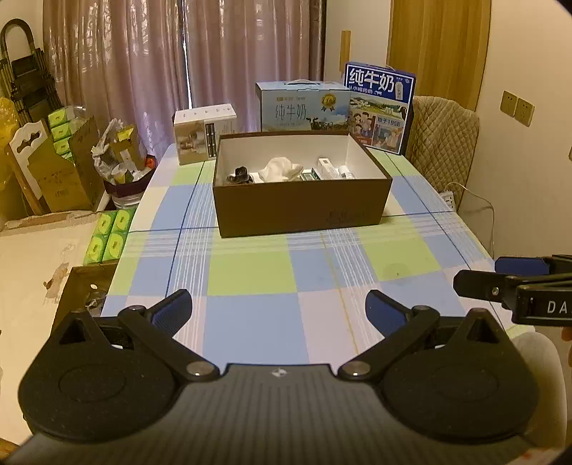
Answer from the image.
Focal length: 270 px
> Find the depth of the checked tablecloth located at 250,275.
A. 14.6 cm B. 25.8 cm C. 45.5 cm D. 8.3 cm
C
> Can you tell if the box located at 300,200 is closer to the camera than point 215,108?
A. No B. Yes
B
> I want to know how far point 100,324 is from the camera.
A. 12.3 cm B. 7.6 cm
B
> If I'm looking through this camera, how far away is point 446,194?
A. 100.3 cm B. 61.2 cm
A
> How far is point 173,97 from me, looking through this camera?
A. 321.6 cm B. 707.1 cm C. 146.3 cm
C
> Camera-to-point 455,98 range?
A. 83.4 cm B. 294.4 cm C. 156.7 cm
A
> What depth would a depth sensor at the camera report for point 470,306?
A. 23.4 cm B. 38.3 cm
B
